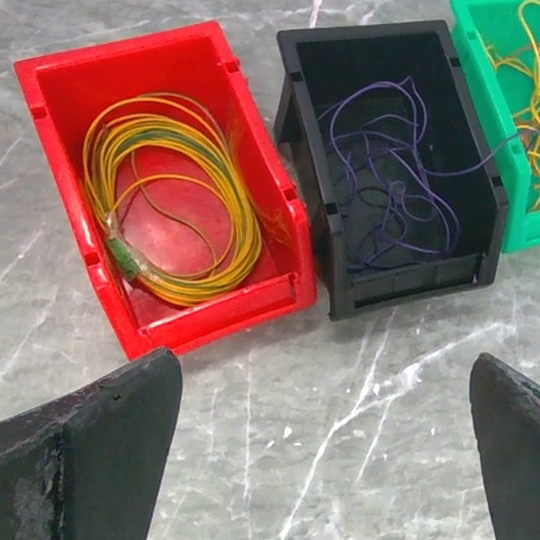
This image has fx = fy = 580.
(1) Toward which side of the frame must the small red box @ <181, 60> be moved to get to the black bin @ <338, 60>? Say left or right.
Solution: Right
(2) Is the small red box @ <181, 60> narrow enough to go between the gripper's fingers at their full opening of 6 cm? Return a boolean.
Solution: False
